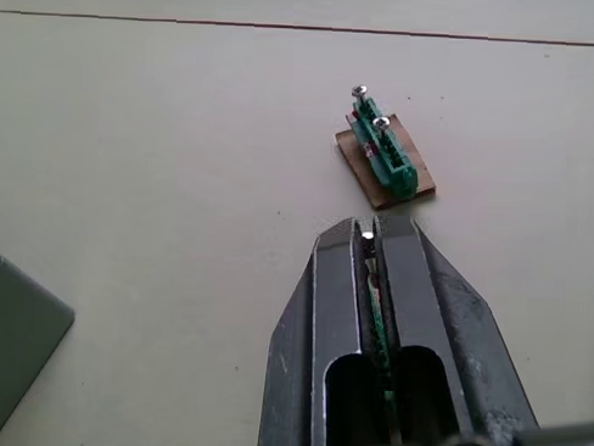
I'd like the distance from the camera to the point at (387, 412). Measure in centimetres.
6.3
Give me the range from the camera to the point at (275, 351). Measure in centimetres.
6.8
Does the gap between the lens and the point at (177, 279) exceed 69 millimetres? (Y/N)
Y
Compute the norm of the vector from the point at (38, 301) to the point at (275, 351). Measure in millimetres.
102
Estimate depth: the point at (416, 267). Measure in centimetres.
7.1
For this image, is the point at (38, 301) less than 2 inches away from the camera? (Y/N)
N
